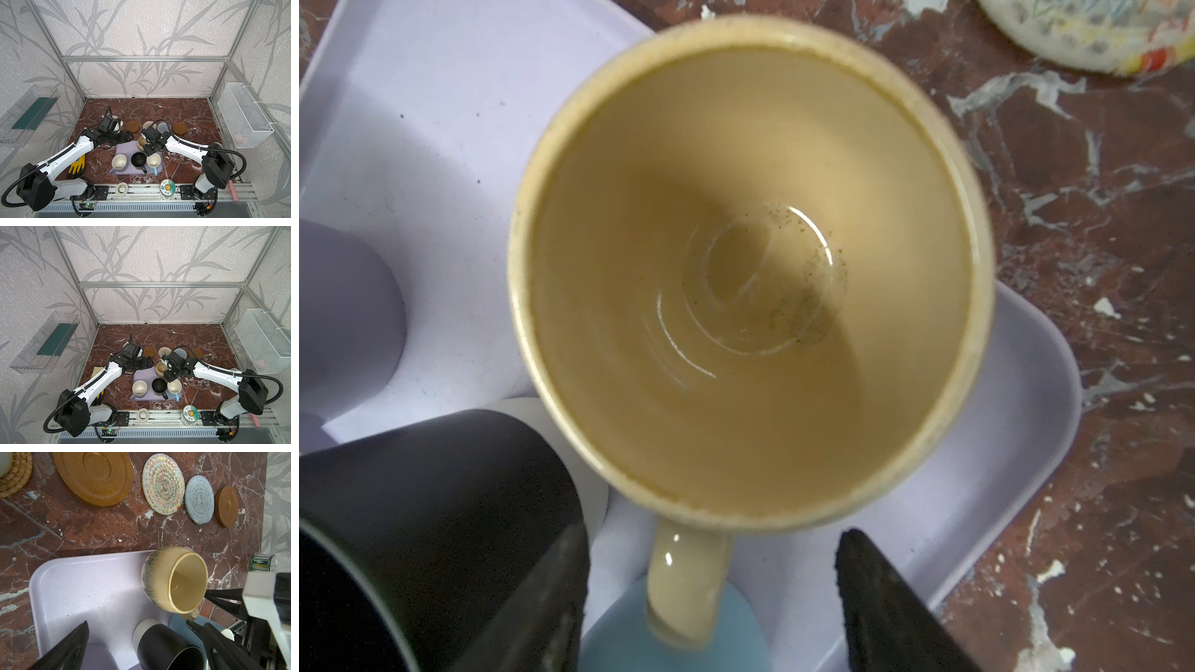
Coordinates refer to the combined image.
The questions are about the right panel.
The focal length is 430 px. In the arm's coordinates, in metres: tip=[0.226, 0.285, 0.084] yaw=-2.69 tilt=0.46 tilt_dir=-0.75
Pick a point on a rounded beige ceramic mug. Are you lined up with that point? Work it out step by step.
Rounded beige ceramic mug: at (746, 276)
Spot straight below the gripper: (710, 547)
Offset right in the image ≈ 0.002 m
Offset up in the image ≈ 0.057 m
Image right, in the arm's axes = (cos(yaw), sin(yaw)) = (cos(-2.69), sin(-2.69)) = (-0.900, -0.436)
Image up, in the arm's axes = (-sin(yaw), cos(yaw)) = (0.436, -0.900)
Move = offset right × image right + offset up × image up = 0.002 × (-0.900, -0.436) + 0.057 × (0.436, -0.900) = (0.023, -0.052) m
Target = tip + move = (0.226, 0.285) + (0.023, -0.052) = (0.249, 0.233) m
Distance to move = √(0.023² + (-0.052)²) = 0.057 m
Lined up (within 0.02 m)? 0.057 ≥ 0.02, so no
